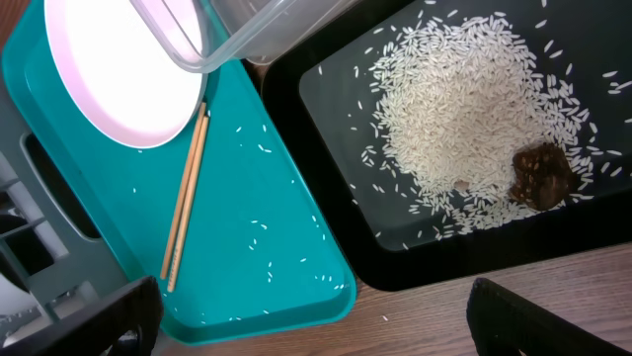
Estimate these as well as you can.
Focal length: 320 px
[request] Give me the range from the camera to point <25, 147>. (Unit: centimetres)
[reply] Approximately 37.8 centimetres.
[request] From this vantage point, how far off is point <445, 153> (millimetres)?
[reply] Approximately 226 millimetres.
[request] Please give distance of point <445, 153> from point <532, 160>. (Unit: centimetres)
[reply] Approximately 5.2 centimetres.
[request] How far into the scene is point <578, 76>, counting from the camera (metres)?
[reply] Approximately 0.185 metres.
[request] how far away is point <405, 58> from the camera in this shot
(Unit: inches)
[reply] Approximately 8.5 inches.
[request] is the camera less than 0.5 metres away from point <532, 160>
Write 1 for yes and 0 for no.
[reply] 1
